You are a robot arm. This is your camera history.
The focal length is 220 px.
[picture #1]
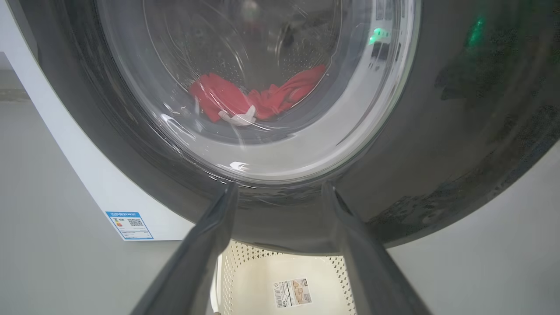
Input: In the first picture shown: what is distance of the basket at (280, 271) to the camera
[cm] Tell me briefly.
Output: 49.8 cm.
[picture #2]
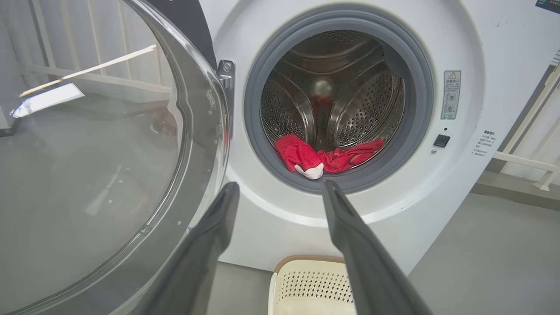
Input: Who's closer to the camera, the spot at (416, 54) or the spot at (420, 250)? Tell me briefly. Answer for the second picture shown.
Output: Looks like the spot at (416, 54).
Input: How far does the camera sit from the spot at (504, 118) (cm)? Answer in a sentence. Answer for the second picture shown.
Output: I'd estimate 33.9 cm.
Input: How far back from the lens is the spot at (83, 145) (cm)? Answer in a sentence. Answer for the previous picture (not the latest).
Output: It's 32.8 cm away.
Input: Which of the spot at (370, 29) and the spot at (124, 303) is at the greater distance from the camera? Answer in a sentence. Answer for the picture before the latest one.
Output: My answer is the spot at (124, 303).
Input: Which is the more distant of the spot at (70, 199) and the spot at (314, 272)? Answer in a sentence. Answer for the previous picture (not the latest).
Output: It would be the spot at (70, 199).
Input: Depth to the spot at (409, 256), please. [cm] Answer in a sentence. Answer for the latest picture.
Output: It's 50.6 cm away.
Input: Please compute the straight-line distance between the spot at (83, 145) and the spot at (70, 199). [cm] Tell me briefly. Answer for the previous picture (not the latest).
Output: ~44.7 cm
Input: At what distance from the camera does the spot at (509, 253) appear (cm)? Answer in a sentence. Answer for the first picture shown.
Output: I'd estimate 58.1 cm.
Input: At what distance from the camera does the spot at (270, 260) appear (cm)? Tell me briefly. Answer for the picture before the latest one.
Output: 51.7 cm from the camera.
